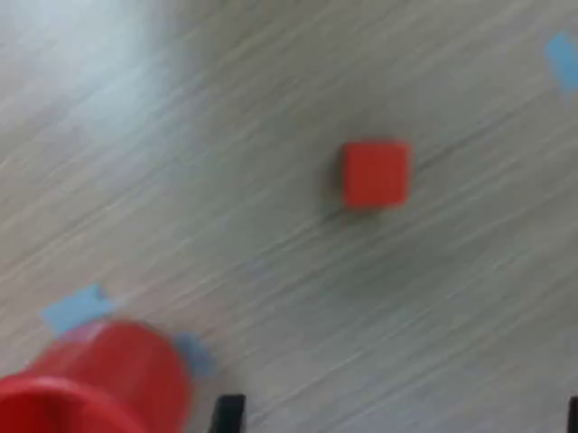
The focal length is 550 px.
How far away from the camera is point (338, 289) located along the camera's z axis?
27.2 cm

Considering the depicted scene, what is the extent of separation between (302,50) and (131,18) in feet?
0.253

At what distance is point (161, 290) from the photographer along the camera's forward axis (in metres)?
0.276

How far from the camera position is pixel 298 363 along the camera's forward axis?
0.283 metres

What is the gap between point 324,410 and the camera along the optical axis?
288 millimetres

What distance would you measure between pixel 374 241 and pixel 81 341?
146 millimetres

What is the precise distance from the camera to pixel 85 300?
278 mm

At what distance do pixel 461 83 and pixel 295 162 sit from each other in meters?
0.082

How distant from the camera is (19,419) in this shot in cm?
26.4

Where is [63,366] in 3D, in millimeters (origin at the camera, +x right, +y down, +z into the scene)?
(-92, 61, 227)

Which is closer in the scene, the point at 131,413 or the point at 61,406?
the point at 131,413

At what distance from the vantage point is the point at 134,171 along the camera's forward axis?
26.2cm

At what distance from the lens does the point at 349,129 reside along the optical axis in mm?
254

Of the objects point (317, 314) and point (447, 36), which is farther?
point (317, 314)

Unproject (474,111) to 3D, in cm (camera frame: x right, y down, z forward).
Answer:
(8.4, -4.8, 25.0)

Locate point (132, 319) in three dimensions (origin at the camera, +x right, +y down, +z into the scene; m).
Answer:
(-0.079, 0.051, 0.280)

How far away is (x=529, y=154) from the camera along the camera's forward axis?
0.254m

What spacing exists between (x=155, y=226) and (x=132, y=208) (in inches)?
0.55

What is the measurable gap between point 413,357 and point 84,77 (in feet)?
0.681

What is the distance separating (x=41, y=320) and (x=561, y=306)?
0.845ft

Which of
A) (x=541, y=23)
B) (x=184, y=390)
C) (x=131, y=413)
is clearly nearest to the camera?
(x=131, y=413)

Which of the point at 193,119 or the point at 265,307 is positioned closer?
the point at 193,119

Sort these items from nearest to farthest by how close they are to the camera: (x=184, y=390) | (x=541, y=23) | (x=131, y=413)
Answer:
(x=131, y=413) → (x=541, y=23) → (x=184, y=390)
